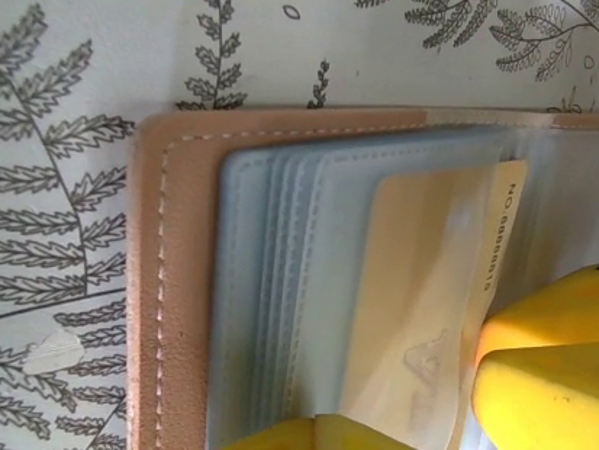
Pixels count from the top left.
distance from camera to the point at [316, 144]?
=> 8.4 cm
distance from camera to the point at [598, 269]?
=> 14.1 cm
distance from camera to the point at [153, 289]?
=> 7.4 cm
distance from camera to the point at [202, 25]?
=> 7.4 cm
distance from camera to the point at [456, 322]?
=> 12.3 cm
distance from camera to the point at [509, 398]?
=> 10.9 cm
